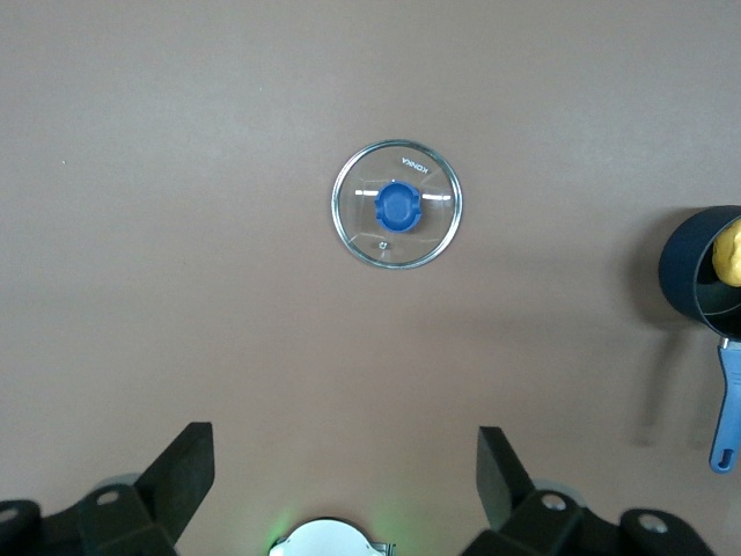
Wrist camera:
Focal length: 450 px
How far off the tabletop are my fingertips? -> ~18.4 inches
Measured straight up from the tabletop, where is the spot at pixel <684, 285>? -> ~2.4 inches
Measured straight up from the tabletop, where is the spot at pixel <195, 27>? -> ~0.0 inches
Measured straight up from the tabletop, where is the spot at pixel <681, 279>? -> ~2.1 inches
